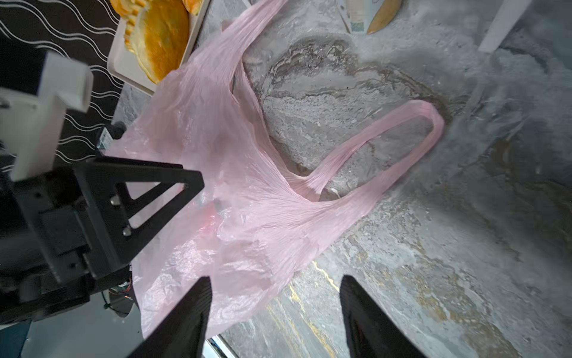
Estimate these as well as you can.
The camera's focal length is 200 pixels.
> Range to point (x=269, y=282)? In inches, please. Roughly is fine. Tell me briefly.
Point (x=269, y=282) is at a depth of 9 in.
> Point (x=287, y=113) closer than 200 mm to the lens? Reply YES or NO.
NO
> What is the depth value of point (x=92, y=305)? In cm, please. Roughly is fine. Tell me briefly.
From the lens, point (x=92, y=305) is about 42 cm away.
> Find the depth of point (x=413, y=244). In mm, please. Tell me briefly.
The z-distance from the camera to point (x=413, y=244) is 193 mm.
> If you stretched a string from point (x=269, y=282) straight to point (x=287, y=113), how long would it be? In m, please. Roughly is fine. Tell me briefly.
Measured point to point, point (x=269, y=282) and point (x=287, y=113) are 0.20 m apart.
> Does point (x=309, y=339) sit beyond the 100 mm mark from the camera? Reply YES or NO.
YES
